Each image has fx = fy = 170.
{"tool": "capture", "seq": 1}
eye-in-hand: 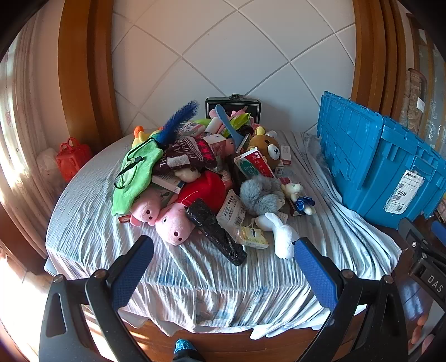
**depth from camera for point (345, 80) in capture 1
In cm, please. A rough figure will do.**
67 cm.

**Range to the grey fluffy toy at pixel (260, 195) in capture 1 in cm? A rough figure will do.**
Approximately 35 cm.

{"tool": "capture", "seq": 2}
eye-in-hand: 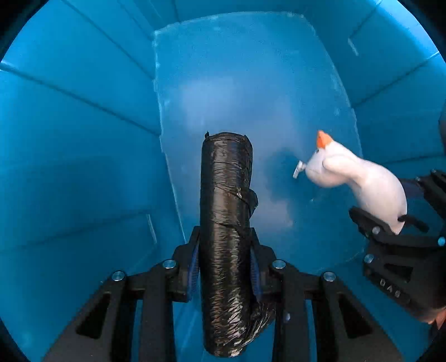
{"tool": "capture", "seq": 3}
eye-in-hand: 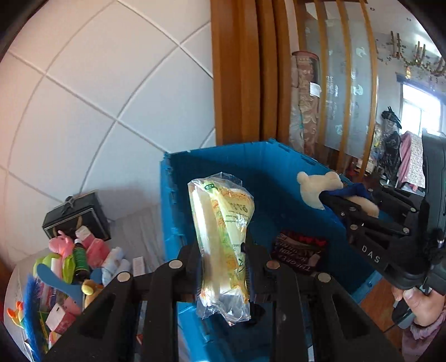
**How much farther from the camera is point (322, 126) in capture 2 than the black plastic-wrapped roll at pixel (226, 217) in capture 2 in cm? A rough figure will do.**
My estimate is 8 cm.

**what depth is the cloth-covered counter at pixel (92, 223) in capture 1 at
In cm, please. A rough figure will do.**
About 32 cm.

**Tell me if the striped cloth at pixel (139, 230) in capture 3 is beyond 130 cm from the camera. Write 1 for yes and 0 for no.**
0

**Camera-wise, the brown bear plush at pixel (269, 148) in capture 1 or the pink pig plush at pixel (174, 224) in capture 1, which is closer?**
The pink pig plush, it seems.

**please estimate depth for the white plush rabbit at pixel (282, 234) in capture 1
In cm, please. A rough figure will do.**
The white plush rabbit at pixel (282, 234) in capture 1 sits about 29 cm away.

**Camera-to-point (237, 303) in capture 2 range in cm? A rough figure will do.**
It's about 8 cm away.

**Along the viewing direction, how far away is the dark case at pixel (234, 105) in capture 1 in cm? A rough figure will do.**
Its depth is about 75 cm.

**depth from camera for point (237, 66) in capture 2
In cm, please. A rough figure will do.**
18 cm.

